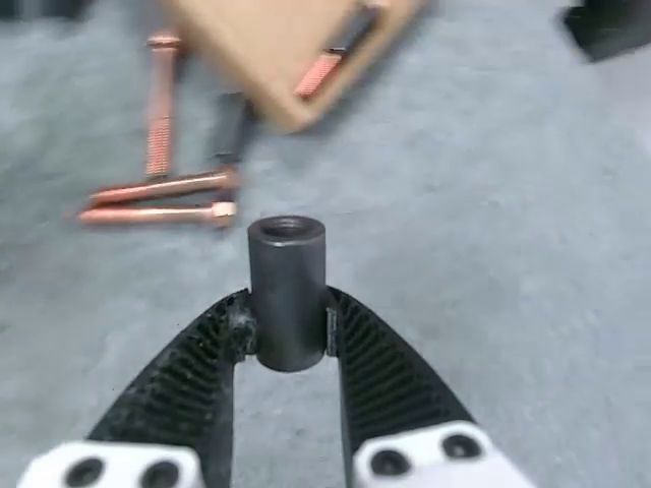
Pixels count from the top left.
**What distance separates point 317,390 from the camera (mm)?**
Approximately 295 mm

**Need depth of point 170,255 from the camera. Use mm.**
Approximately 260 mm

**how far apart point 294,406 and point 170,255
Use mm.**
Approximately 121 mm

